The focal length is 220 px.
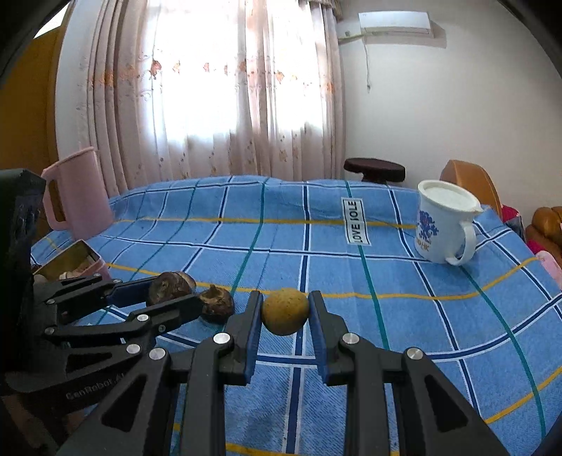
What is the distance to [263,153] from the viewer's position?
4.884ft

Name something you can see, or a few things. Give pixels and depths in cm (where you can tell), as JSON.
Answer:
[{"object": "pink jug", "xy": [79, 193]}, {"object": "small yellow-brown fruit", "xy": [285, 311], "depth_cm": 10.5}]

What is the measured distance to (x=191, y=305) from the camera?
5.24 inches

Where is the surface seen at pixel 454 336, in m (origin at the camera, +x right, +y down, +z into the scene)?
(0.170, 0.094, 0.147)

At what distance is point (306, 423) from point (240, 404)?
0.05 m

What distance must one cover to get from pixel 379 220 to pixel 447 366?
0.25 meters

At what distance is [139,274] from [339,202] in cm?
33.0

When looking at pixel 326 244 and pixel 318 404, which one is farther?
pixel 326 244

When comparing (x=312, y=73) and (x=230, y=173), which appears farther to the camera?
(x=312, y=73)

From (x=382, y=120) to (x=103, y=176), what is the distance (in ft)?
8.17

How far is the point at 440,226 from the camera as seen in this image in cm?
22.4

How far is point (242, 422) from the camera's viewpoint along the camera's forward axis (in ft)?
0.35

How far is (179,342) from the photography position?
6.66 inches

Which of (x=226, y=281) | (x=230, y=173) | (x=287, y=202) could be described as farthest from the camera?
(x=230, y=173)

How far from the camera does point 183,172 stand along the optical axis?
1125 mm

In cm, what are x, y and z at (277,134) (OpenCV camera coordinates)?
(-4.7, -84.3, 154.4)

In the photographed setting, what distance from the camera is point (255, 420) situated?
11.0 centimetres

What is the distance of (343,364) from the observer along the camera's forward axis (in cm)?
6.7
